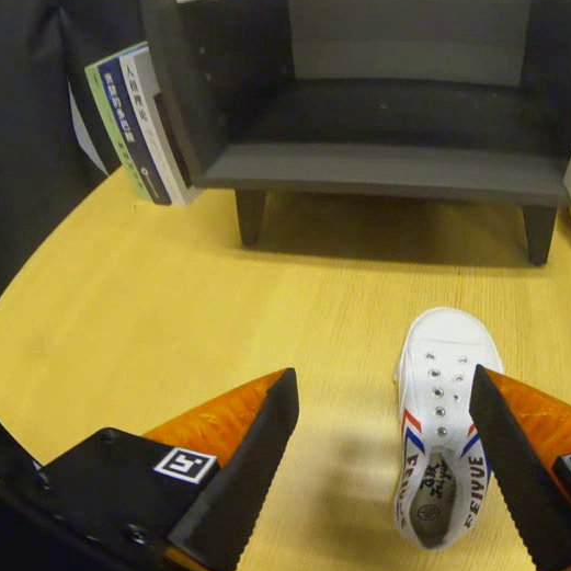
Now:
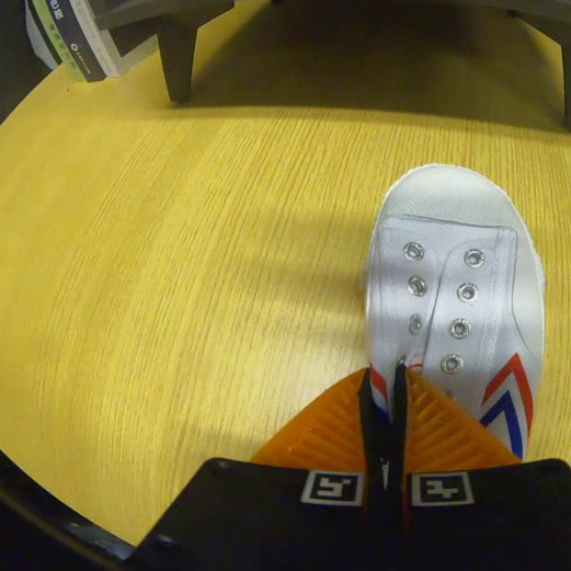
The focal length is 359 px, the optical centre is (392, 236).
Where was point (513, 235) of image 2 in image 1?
[487, 348]
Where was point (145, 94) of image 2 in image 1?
[215, 231]
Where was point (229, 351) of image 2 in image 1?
[311, 420]
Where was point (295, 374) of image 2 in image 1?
[355, 432]
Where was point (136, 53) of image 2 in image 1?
[200, 188]
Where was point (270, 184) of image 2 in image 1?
[329, 316]
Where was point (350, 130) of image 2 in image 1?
[380, 277]
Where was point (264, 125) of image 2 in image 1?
[319, 271]
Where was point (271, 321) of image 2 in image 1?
[338, 402]
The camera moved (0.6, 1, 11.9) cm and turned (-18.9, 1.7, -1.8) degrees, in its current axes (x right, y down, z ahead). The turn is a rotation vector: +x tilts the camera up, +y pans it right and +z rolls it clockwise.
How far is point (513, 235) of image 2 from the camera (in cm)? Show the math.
In image 1: (487, 348)
Lens distortion: too large to triangulate
Estimated depth ≈ 14.3 cm
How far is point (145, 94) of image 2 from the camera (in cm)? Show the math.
In image 1: (215, 231)
Lens distortion: too large to triangulate
Estimated depth ≈ 26.0 cm
